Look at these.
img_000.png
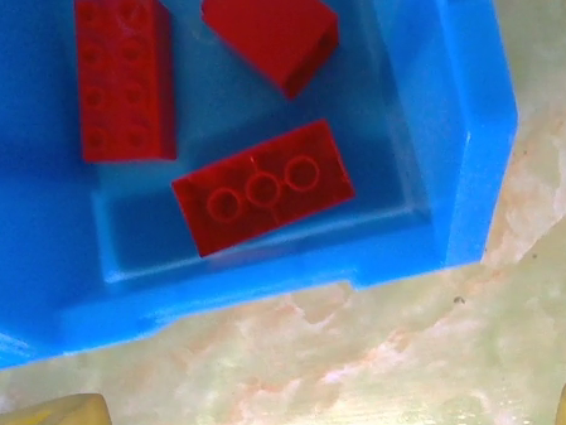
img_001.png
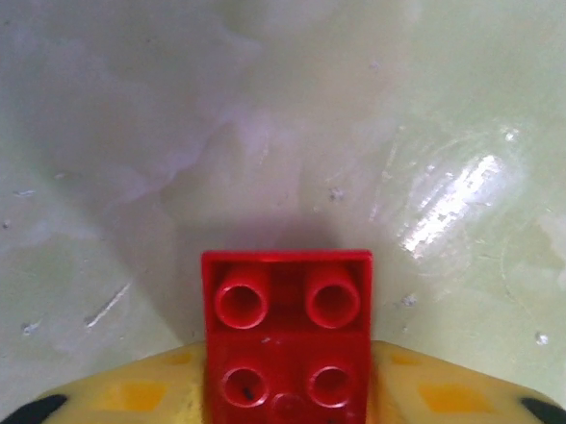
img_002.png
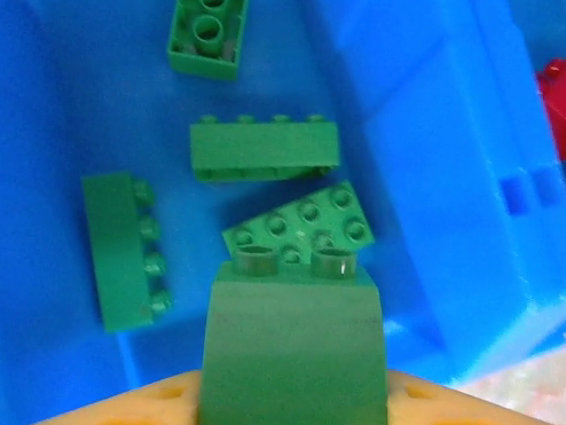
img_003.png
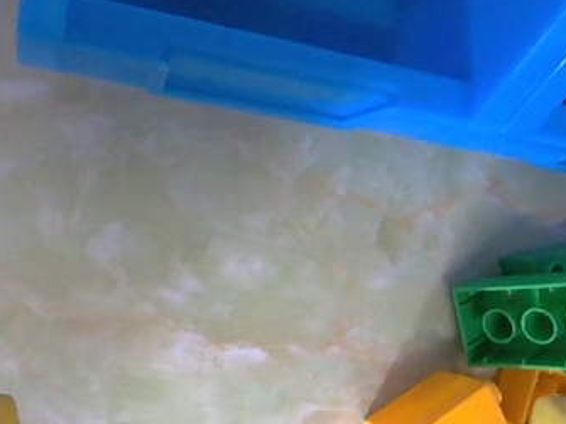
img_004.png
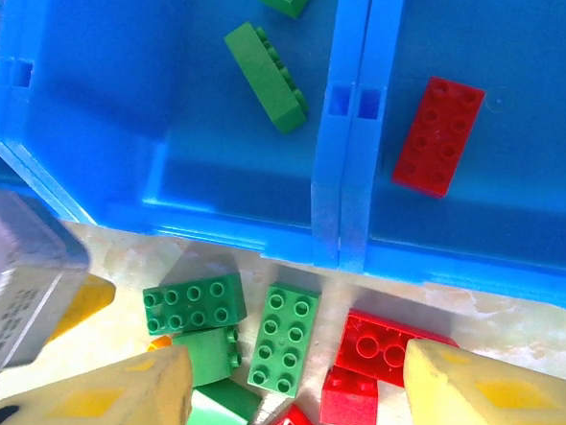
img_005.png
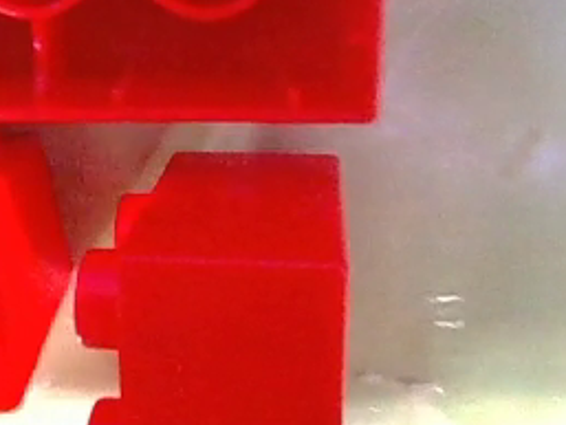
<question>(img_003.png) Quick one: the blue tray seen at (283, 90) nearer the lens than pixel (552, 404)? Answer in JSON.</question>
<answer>{"value": false}</answer>
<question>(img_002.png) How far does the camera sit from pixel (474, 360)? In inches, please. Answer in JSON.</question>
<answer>{"value_in": 6.1}</answer>
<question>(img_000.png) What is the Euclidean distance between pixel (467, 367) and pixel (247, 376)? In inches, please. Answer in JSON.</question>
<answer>{"value_in": 3.8}</answer>
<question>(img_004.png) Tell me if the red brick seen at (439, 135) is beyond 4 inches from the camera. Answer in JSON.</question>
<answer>{"value": true}</answer>
